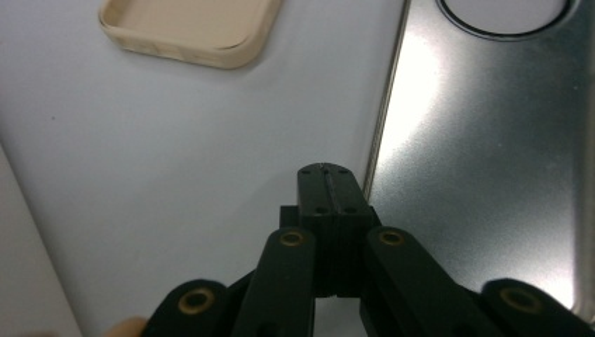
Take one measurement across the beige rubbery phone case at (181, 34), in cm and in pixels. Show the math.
Real size ≈ 7.6 cm
Endpoints: (107, 34), (267, 34)
Apparent size = 267 - 107 = 160 px
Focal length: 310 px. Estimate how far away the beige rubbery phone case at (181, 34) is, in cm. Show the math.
Distance = focal length × real size / apparent size = 310 × 7.6 / 160 = 14.7 cm
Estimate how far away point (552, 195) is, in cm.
10.7
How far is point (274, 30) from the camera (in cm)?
14.3
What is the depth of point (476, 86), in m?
0.12
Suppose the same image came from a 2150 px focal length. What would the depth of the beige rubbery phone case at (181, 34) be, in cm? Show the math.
Distance = focal length × real size / apparent size = 2150 × 7.6 / 160 = 102.1 cm
